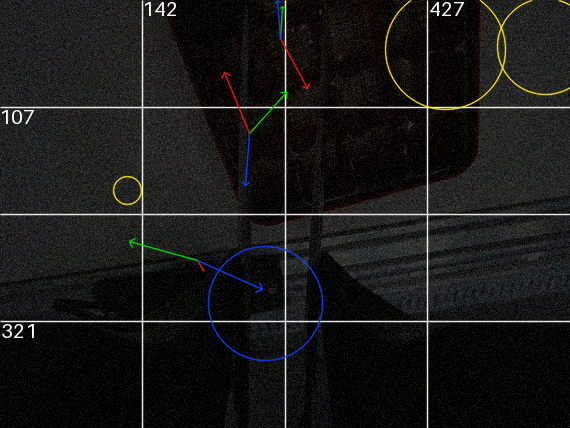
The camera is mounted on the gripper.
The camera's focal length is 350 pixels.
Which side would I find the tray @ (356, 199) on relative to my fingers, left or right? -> Right.
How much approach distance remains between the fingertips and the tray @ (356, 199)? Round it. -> Around 0.10 metres.
